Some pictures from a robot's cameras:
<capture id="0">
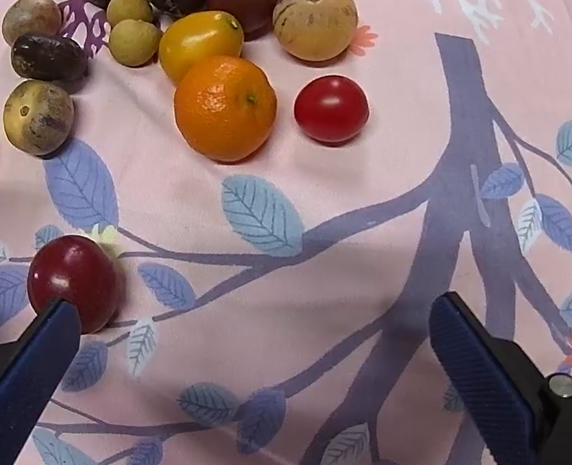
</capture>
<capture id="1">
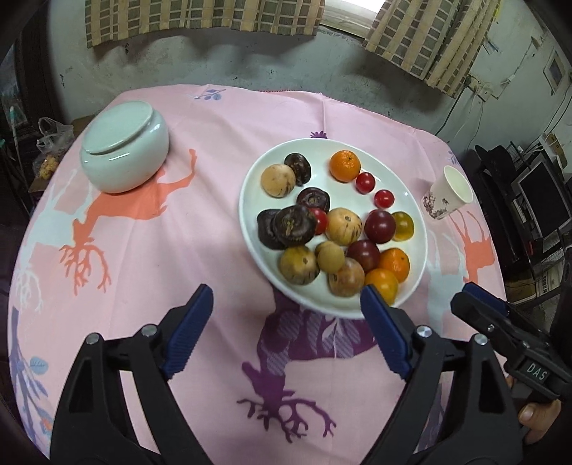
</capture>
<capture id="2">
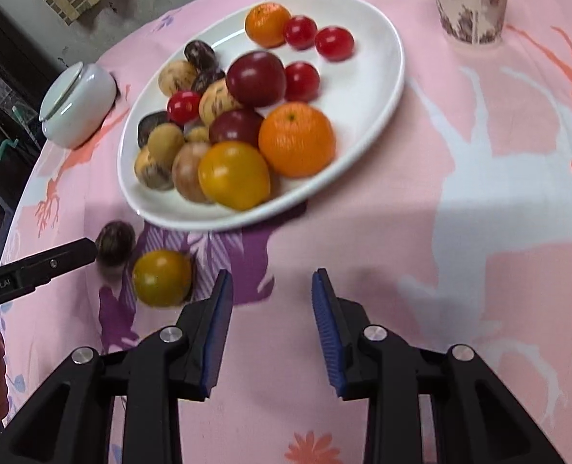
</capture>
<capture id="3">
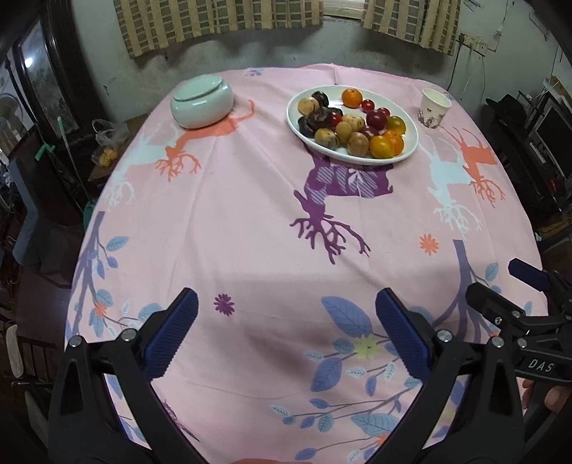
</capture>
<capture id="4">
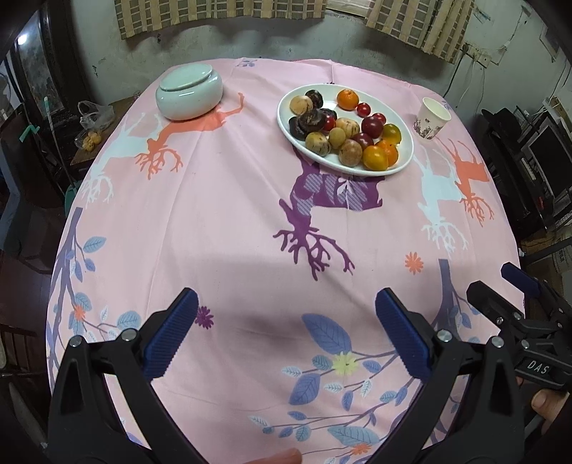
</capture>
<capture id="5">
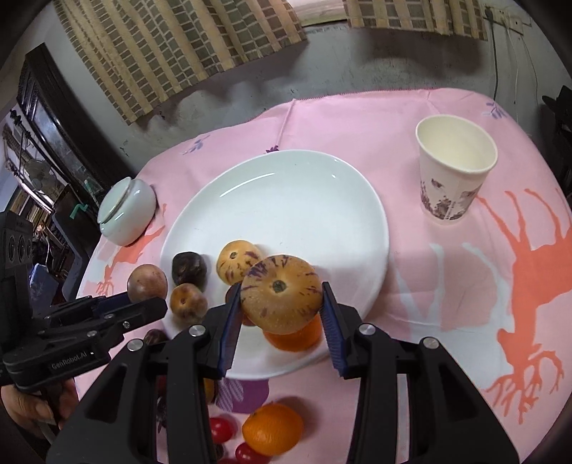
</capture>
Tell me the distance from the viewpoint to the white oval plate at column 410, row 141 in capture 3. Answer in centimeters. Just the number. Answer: 34.0
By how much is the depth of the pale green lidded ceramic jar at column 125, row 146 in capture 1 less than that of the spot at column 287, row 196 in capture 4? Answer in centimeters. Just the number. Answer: 11.0
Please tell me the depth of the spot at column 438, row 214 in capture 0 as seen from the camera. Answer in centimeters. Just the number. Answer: 17.9
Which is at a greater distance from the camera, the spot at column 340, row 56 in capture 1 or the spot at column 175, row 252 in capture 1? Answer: spot at column 340, row 56 in capture 1
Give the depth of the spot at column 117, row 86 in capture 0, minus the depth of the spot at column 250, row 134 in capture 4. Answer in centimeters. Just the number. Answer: -14.8
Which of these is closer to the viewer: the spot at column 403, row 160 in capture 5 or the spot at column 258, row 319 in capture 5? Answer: spot at column 258, row 319 in capture 5
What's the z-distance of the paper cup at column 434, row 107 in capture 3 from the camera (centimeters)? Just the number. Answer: 32.4
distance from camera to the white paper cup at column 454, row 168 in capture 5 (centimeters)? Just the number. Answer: 10.9
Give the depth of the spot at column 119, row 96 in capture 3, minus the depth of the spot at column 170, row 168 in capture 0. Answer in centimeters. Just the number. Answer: 66.5
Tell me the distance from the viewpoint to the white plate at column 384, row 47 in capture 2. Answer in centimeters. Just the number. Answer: 17.4
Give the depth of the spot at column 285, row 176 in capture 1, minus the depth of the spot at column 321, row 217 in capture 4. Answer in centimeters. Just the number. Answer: -4.0
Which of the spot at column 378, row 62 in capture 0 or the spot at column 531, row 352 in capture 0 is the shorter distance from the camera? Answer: spot at column 531, row 352 in capture 0
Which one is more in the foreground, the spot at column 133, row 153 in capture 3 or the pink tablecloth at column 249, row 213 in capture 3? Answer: pink tablecloth at column 249, row 213 in capture 3
